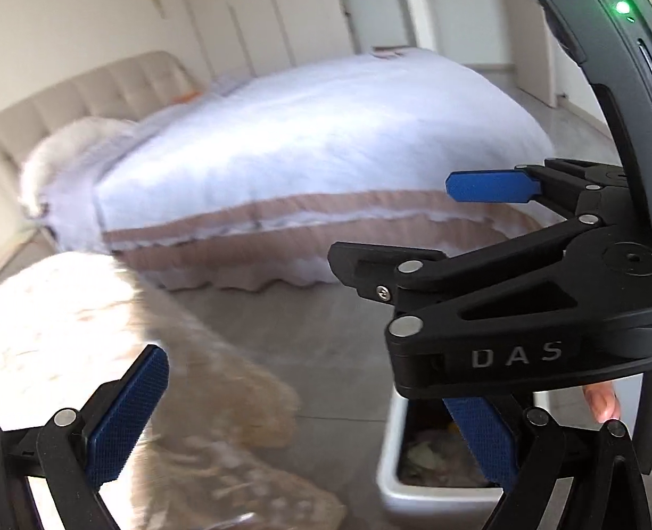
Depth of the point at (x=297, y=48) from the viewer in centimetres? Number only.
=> 268.2
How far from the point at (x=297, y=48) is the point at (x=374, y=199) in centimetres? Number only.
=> 277.1
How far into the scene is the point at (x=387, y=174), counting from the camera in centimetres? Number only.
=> 70.8
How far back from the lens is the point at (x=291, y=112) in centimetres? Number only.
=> 83.2
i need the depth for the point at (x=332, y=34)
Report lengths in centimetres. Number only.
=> 256.1
